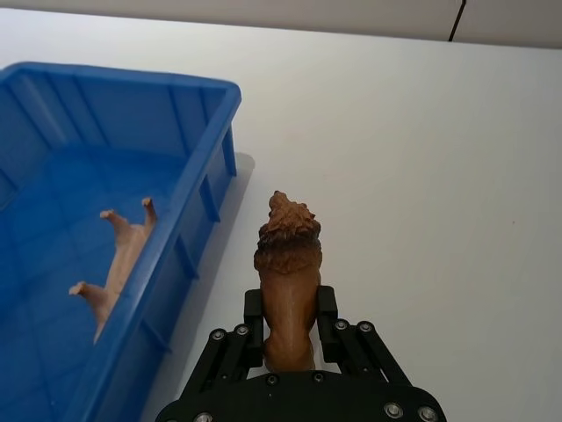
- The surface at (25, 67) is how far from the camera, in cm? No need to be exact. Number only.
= 25
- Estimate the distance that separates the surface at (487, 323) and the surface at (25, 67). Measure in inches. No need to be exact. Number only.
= 14
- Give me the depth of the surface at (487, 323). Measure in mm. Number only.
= 209
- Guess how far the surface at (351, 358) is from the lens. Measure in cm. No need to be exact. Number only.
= 13
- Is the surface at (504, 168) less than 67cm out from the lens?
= Yep
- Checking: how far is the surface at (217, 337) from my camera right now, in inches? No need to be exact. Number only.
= 6
